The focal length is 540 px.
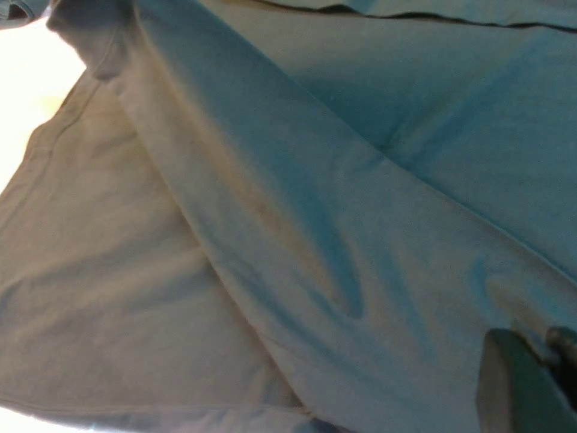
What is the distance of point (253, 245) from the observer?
1.360ft

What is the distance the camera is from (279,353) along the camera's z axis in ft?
1.201

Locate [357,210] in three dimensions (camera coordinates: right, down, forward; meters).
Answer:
(0.052, -0.005, 0.409)

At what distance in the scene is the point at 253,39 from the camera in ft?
1.762

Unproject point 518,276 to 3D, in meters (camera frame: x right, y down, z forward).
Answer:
(0.153, 0.040, 0.353)

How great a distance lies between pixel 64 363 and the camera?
40.1 centimetres

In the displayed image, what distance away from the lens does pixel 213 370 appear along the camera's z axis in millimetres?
371

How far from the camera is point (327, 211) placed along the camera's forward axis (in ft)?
1.358

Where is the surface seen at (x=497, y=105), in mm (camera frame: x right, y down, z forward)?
(167, -89, 428)

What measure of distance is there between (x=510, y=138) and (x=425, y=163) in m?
0.067

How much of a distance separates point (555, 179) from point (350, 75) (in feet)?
0.643

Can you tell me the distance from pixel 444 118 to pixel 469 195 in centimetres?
7.5

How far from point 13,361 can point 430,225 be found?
1.043 feet

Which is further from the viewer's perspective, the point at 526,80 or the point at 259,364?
the point at 526,80

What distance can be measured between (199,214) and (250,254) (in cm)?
5.9

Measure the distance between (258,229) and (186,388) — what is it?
12.5 centimetres

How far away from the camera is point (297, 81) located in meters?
0.493

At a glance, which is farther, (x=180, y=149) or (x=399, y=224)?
(x=180, y=149)

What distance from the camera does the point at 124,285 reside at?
0.424 meters

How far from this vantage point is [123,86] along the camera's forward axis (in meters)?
0.525

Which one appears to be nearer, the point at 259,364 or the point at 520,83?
the point at 259,364
